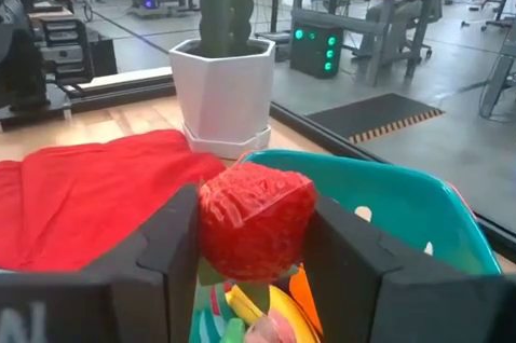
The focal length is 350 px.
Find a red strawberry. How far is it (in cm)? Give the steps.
Position in the image: (255, 220)
Opposite edges: (238, 282), (264, 166)
Size in the image = √((264 - 238)² + (282 - 166)²) = 119 px
Actual size ≈ 3.2 cm
Distance = focal length · actual size / size in the image = 350 · 3.2 / 119 = 9.4 cm
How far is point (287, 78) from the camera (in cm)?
360.1
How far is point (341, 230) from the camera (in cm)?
7.5
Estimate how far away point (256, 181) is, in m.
0.094
